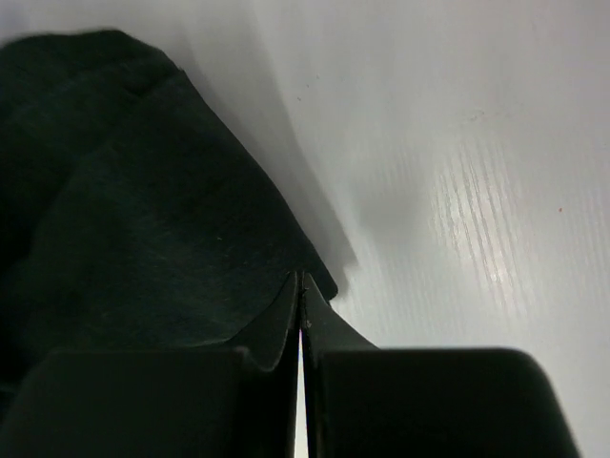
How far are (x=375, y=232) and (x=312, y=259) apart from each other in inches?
1.39

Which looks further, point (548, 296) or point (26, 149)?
point (26, 149)

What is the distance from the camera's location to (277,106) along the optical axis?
193 millimetres

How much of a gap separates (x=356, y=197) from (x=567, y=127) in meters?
0.10

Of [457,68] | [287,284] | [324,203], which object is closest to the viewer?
[287,284]

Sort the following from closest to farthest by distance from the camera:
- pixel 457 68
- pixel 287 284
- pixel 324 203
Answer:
pixel 287 284 → pixel 457 68 → pixel 324 203

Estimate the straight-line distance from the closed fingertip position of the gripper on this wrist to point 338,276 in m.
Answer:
0.06

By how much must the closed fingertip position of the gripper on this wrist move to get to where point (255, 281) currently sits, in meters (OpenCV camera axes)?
(-0.022, 0.006, 0.042)

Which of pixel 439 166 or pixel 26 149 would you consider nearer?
pixel 439 166

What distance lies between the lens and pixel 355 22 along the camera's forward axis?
0.17m

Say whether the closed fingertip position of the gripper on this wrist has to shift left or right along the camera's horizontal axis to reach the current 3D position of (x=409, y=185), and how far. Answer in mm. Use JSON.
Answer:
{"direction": "right", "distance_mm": 54}

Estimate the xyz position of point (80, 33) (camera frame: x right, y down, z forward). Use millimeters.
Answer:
(-122, -107, 202)

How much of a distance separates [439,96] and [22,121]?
8.74 inches

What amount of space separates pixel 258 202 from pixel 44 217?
0.13 m

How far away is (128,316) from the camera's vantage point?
0.22 metres

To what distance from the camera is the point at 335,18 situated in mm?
176

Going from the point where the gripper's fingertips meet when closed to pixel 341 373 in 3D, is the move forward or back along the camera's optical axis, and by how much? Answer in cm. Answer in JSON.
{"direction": "back", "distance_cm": 11.6}

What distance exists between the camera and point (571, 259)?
0.557 ft

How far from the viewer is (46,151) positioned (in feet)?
0.67

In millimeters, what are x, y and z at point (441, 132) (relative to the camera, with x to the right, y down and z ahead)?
(65, -46, 174)

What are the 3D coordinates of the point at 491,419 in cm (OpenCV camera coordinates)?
(1.5, 1.5, 3.0)

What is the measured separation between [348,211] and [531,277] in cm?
9.3

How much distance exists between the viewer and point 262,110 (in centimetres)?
19.6

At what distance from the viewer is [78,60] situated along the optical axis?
7.81 inches

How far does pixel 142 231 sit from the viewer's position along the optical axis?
199 mm

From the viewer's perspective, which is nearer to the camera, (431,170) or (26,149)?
(431,170)

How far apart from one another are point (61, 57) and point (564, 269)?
0.28m
